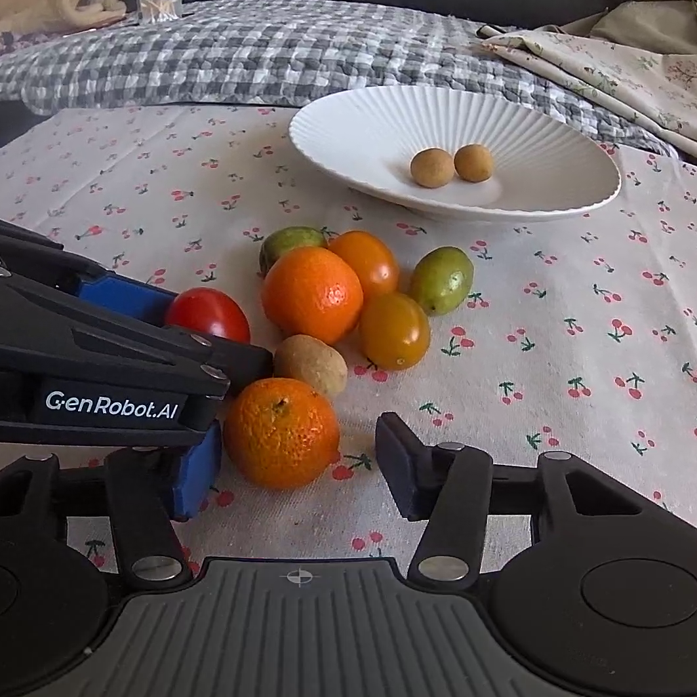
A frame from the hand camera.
**After rotating the image 360 degrees, is the red tomato near column 210, row 311 on the right or left of the yellow-orange tomato near column 393, row 323?**
left

**Which way, right or left in the camera's view, would the green fruit near column 440, row 282 move if kicked on the side turned away from the red tomato near column 210, row 311?**
left

